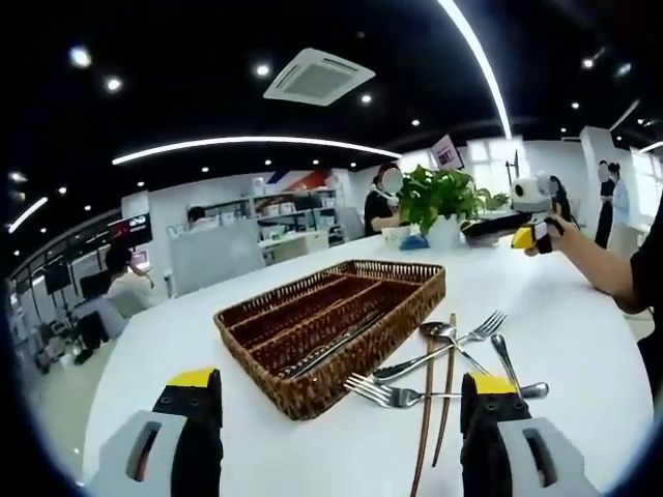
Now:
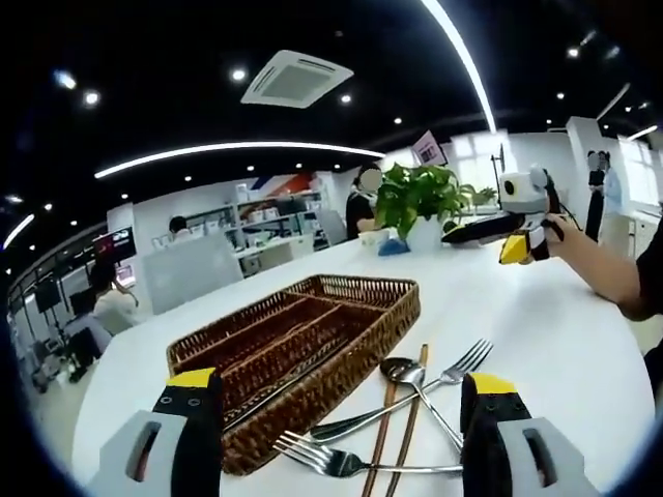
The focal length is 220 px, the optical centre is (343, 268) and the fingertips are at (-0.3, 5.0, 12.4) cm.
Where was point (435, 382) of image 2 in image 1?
[465, 338]
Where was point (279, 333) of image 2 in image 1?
[324, 305]
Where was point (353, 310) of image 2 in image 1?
[394, 284]
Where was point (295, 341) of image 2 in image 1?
[343, 309]
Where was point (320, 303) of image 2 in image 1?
[360, 281]
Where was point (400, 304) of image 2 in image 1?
[432, 281]
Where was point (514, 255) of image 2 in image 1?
[522, 242]
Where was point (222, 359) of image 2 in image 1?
[273, 325]
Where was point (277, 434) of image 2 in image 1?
[341, 378]
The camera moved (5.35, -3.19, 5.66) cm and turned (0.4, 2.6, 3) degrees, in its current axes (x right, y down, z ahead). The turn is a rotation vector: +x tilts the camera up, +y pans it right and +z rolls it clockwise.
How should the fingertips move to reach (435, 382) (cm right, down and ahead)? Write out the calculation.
Same point in image 1: (465, 338)
Lens distortion: too large to triangulate
Depth ≈ 17.8 cm
Right of the camera ≈ 8.9 cm
Down from the camera ≈ 11.0 cm
From the fingertips = (right, down, depth) − fingertips = (8.9, 11.0, 17.8) − (-0.3, 5.0, 12.4) = (9.2, 6.0, 5.4) cm
Is that point where the fingertips would close? no
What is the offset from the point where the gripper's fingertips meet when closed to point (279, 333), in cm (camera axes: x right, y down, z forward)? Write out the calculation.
Same point in image 1: (324, 305)
Lens distortion: too large to triangulate
Depth ≈ 32.7 cm
Right of the camera ≈ -10.2 cm
Down from the camera ≈ 10.3 cm
From the fingertips = (right, down, depth) − fingertips = (-10.2, 10.3, 32.7) − (-0.3, 5.0, 12.4) = (-9.9, 5.3, 20.3) cm
Is that point where the fingertips would close? no
